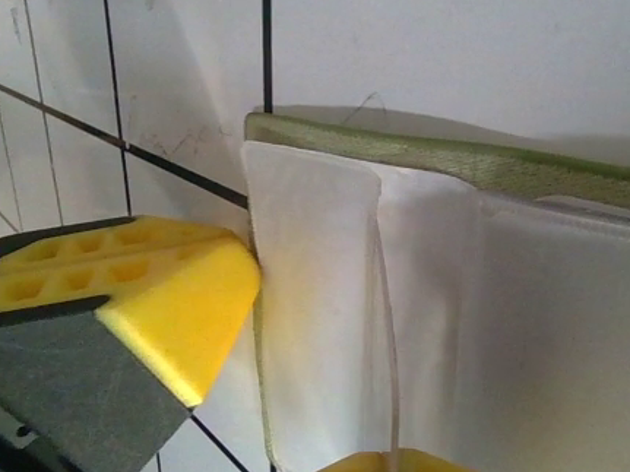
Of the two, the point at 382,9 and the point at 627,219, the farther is the point at 382,9.
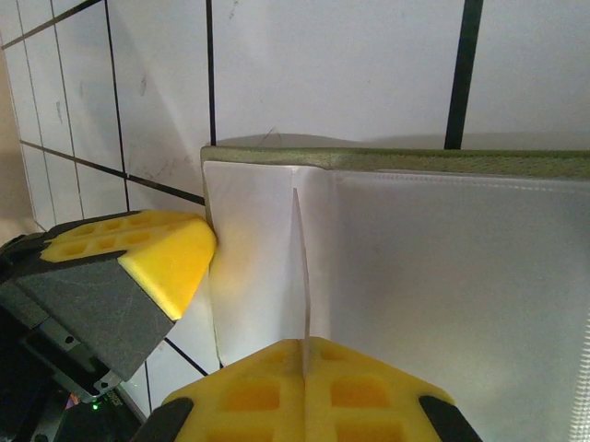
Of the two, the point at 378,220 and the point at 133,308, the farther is the point at 133,308.
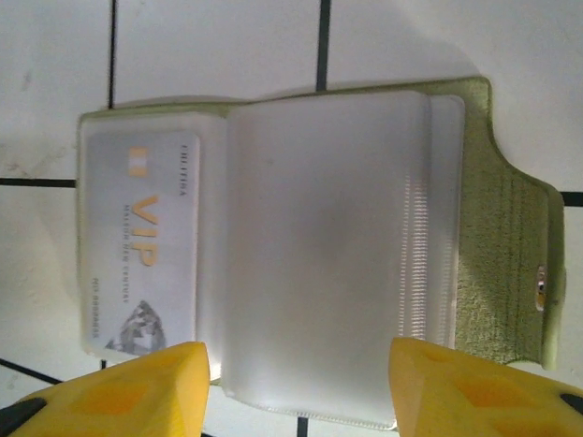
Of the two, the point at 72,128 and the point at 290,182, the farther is the point at 72,128.
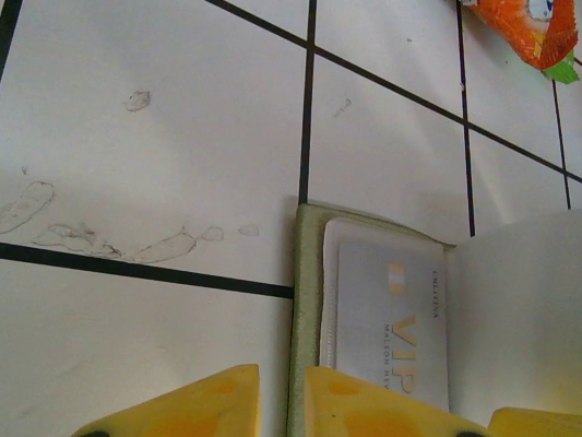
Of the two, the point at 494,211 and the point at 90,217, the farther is the point at 494,211.
